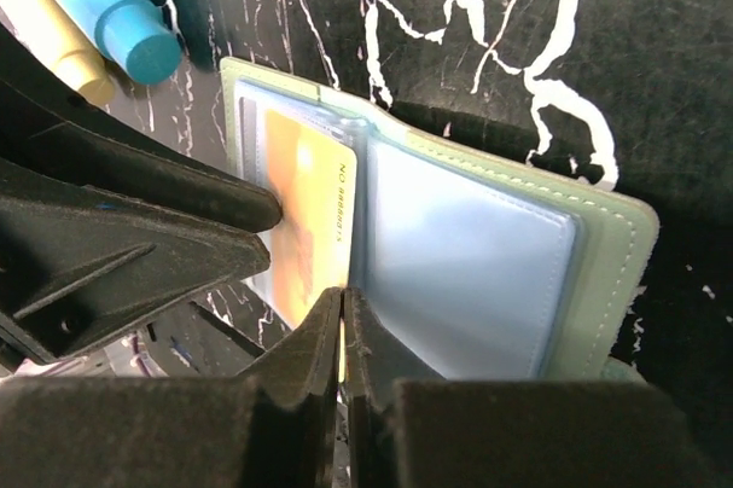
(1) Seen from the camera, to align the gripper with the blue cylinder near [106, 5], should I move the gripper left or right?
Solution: left
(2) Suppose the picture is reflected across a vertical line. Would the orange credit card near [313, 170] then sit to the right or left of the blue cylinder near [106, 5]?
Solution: left
